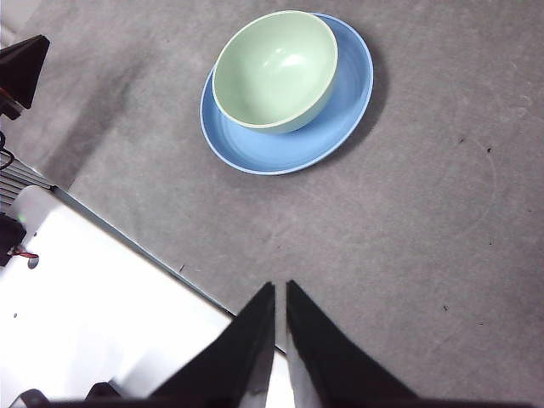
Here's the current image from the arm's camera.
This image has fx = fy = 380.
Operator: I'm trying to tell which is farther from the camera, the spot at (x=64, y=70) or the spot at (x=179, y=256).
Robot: It's the spot at (x=64, y=70).
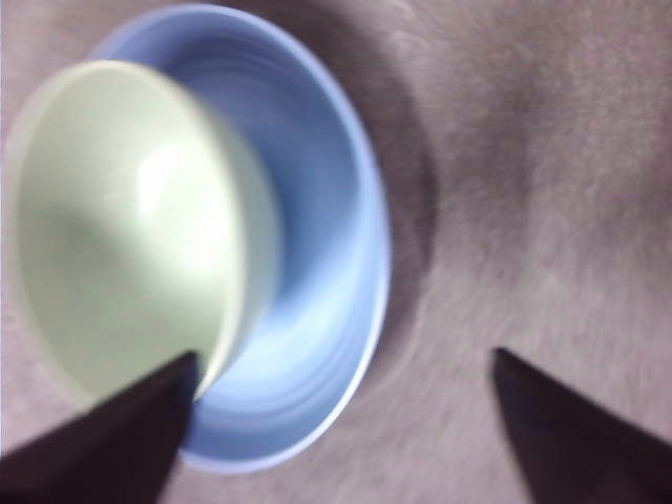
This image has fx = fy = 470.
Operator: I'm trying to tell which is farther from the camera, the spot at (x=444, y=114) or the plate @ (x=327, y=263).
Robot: It's the plate @ (x=327, y=263).
